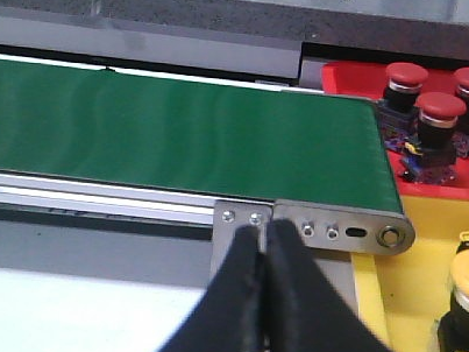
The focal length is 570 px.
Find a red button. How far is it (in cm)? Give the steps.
Location: (402, 72)
Opposite edges: (386, 74), (427, 74)
Size in the image = 427 - 386 = 41 px
True size: about 3.5 cm
Distance = focal length * true size / size in the image = 570 * 3.5 / 41 = 48.7 cm
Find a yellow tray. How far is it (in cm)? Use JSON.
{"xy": [402, 290], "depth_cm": 36.8}
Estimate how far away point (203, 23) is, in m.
0.607
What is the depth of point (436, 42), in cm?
60.1
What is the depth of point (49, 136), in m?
0.362
